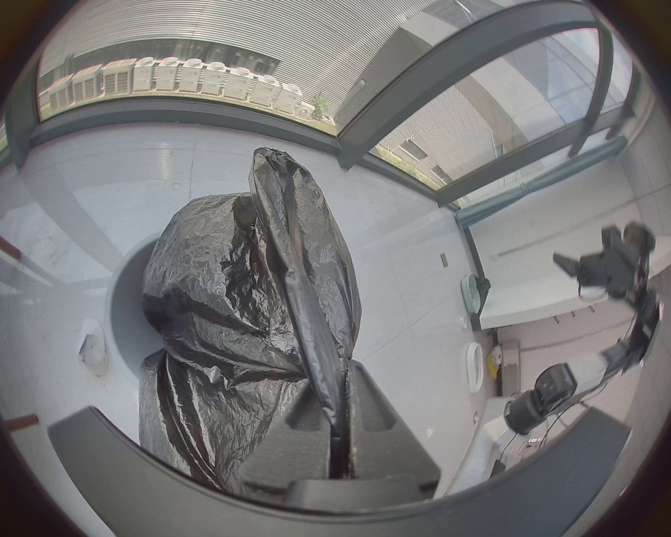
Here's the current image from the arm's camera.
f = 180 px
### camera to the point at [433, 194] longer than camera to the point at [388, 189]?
Yes.

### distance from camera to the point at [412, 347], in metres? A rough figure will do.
0.81

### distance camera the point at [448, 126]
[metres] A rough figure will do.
0.83

